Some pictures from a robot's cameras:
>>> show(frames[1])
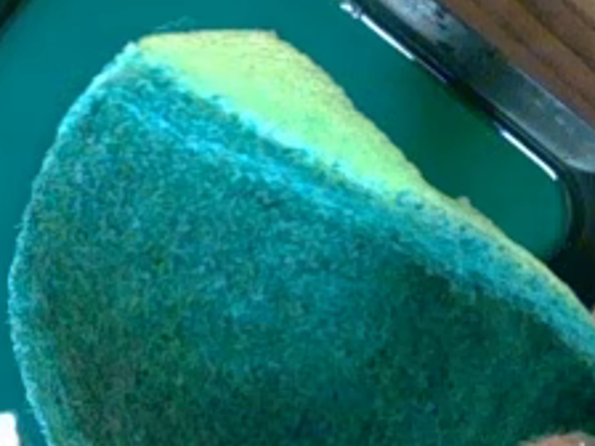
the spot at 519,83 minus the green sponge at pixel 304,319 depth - 16.6 centimeters.
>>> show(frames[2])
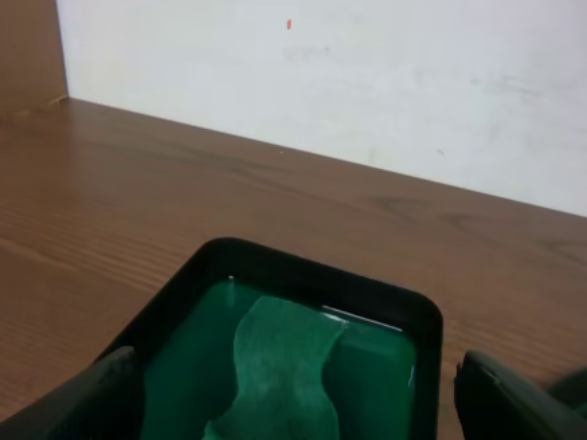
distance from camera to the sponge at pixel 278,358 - 27.2 centimeters.
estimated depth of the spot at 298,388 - 25.5 centimeters.
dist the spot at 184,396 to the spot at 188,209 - 23.1 centimeters.
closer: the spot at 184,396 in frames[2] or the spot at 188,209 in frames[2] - The spot at 184,396 in frames[2].
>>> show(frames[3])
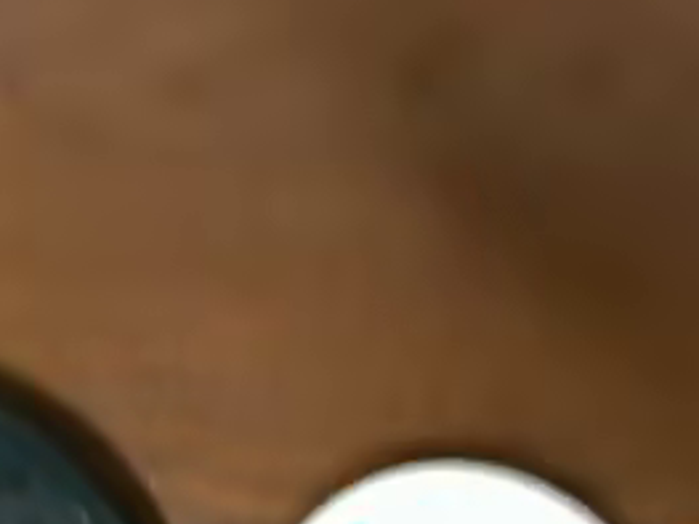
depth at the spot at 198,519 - 41.6 centimeters.
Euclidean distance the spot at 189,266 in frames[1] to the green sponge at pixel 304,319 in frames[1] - 1.1 centimeters.
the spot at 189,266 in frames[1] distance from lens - 7.5 centimeters.
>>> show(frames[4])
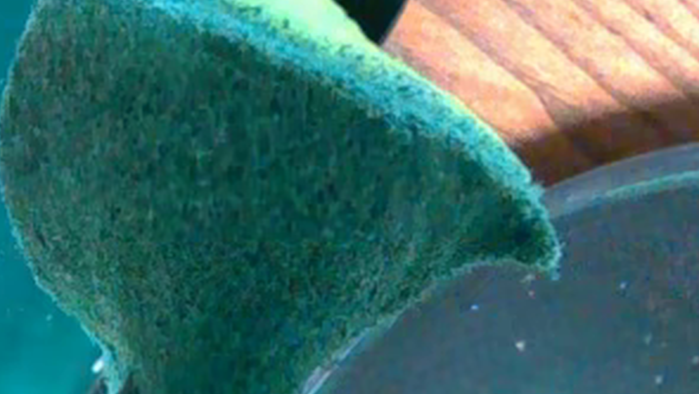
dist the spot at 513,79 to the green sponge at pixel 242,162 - 19.1 centimeters.
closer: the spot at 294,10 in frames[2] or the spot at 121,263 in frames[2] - The spot at 121,263 in frames[2].
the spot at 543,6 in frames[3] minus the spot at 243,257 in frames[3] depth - 7.0 centimeters.
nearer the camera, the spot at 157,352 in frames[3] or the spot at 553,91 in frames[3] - The spot at 157,352 in frames[3].
